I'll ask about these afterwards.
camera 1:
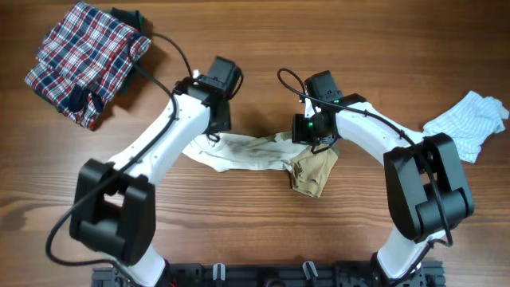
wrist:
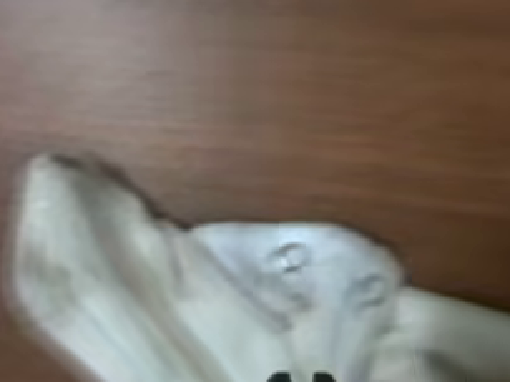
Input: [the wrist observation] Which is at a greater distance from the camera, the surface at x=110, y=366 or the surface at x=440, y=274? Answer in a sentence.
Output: That's the surface at x=110, y=366.
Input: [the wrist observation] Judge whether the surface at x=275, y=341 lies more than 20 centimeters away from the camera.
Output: Nope.
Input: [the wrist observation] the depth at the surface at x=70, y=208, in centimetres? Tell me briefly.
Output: Estimated at 18.4 centimeters.
